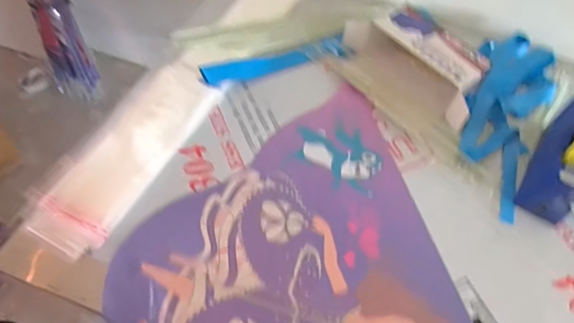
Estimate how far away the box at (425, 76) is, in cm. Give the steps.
Opposite edges: (346, 23), (467, 117)
Physical size ≈ 28.9 cm
Apparent size = √((467 - 346)² + (117 - 23)²) = 153 px
Focal length ≈ 420 px
Distance from the camera = focal length · physical size / apparent size = 420 · 28.9 / 153 = 79.3 cm
